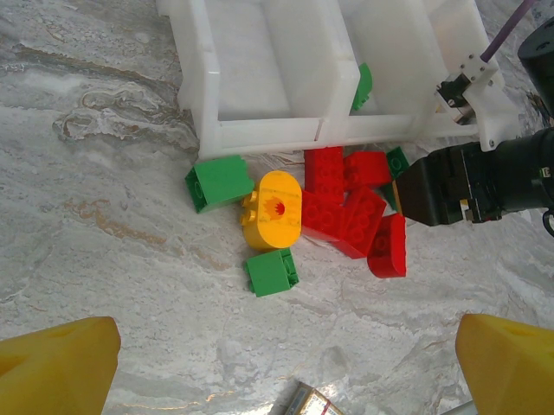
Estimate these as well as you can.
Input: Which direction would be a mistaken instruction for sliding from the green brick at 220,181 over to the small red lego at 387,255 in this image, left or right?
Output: left
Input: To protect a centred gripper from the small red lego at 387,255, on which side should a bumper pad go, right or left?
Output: right
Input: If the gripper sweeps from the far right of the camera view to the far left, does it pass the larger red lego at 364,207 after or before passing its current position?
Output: before
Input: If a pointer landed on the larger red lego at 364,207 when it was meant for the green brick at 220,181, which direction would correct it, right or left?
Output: left
